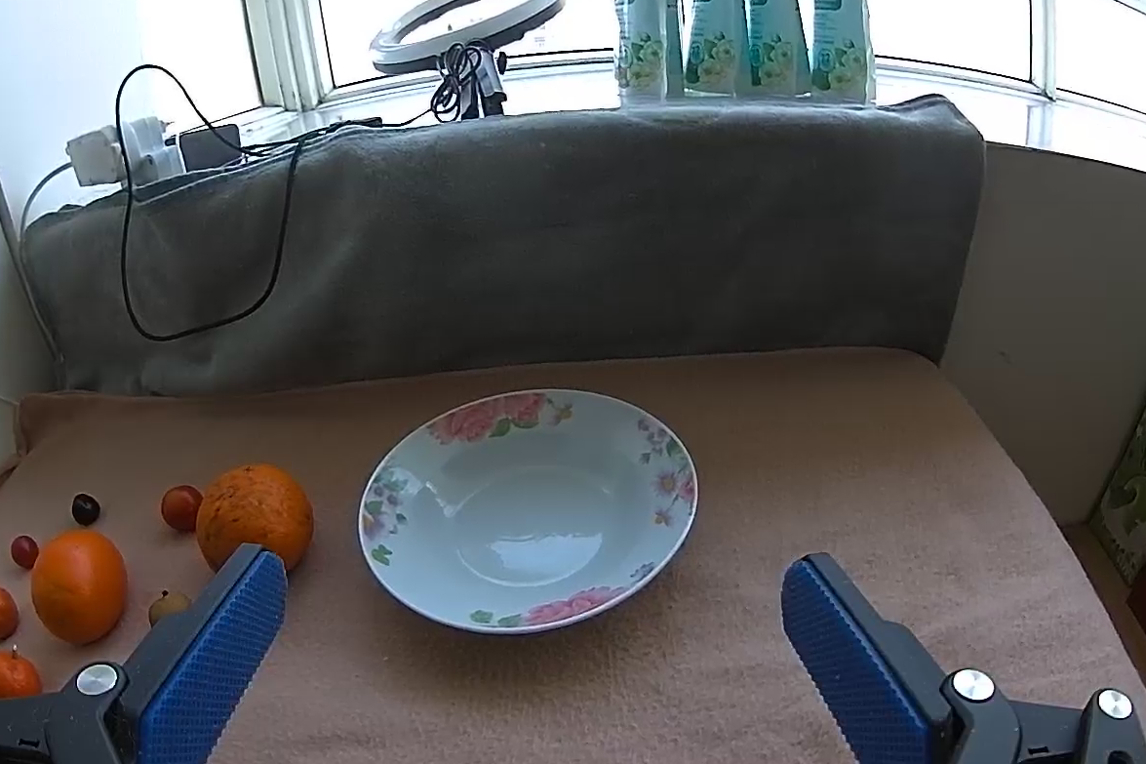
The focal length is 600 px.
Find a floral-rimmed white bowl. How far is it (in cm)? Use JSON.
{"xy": [523, 513], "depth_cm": 33.6}
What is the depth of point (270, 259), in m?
0.406
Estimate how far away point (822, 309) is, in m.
0.401
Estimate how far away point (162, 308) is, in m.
0.430
